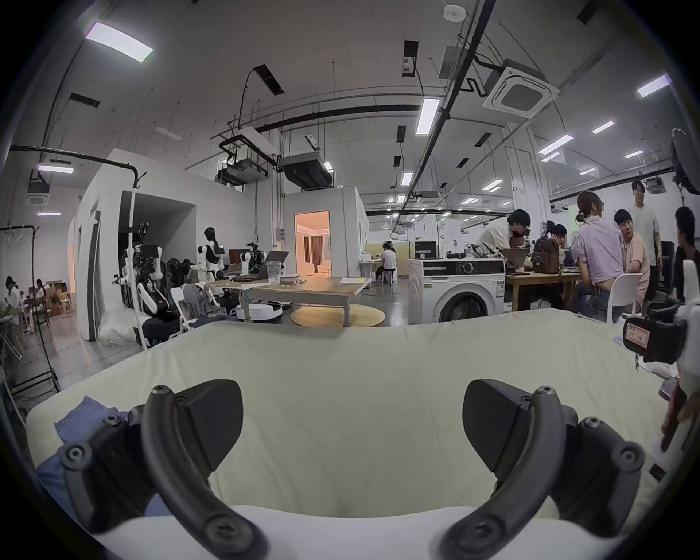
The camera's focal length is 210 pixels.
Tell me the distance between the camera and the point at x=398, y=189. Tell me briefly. Roughly 7.67 m from the viewpoint.
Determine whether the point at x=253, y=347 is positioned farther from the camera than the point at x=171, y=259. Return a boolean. false
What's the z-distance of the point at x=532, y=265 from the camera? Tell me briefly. Estimated at 1.21 m.
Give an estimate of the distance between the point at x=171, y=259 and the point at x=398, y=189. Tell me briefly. About 7.87 m apart.
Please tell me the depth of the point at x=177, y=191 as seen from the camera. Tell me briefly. Around 3.12 m.
